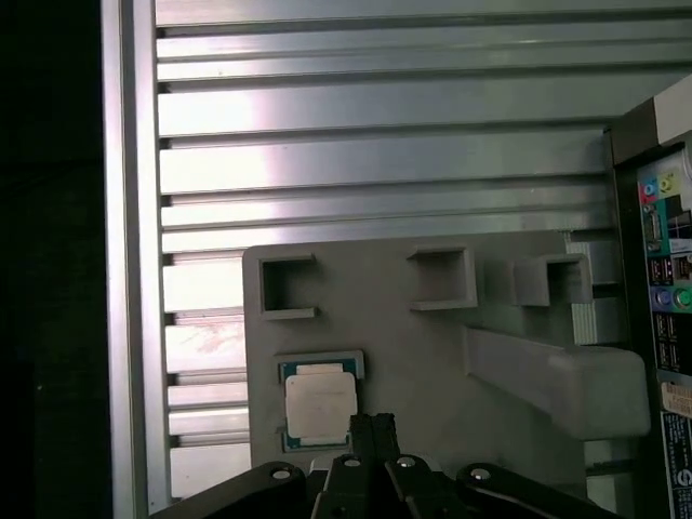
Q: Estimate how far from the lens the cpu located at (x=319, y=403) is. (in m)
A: About 0.261 m.
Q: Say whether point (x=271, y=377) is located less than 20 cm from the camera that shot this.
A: Nope.
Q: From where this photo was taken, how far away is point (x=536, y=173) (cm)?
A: About 29.8 cm.
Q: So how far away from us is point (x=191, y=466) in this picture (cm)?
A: About 27.8 cm.
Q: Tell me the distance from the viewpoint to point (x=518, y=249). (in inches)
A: About 11.4 in.
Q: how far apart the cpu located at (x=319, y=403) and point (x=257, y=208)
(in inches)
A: About 5.3 in.
